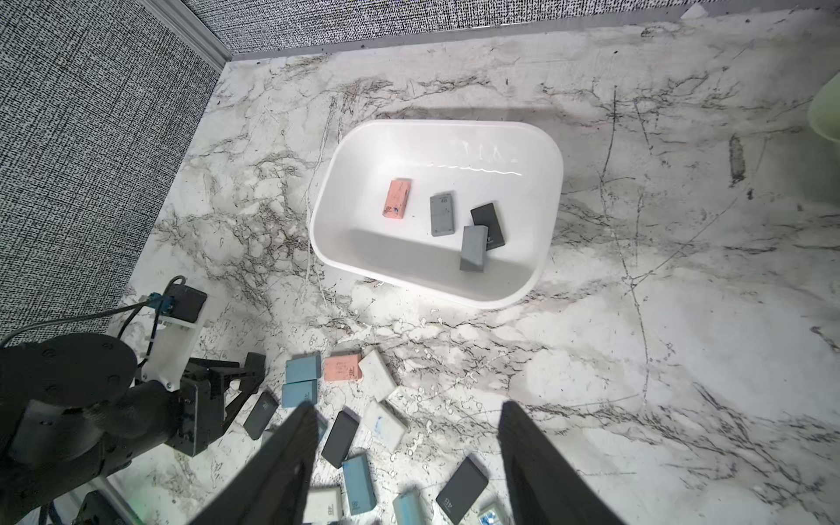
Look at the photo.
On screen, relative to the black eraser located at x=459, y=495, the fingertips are higher.
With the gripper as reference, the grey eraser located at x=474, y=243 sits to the right.
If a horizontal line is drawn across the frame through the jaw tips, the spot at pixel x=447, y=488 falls below it.
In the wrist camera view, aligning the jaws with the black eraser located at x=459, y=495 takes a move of 4 cm right and 21 cm down.
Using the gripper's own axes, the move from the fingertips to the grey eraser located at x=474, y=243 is 7 cm right, 4 cm down and 22 cm forward.
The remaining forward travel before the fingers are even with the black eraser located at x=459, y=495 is 8 cm.
